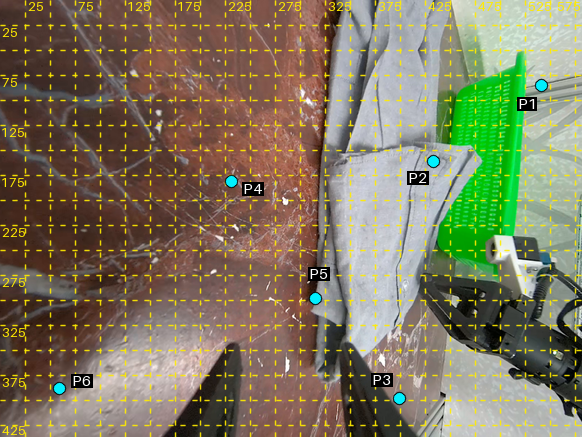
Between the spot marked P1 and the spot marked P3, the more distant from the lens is the spot marked P1.
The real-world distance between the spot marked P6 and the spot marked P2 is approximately 12.5 in.
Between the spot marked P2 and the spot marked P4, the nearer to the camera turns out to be the spot marked P4.
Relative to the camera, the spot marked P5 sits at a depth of 7.5 in.
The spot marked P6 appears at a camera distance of 3.6 in.
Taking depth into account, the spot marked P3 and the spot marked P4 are 16.4 in apart.
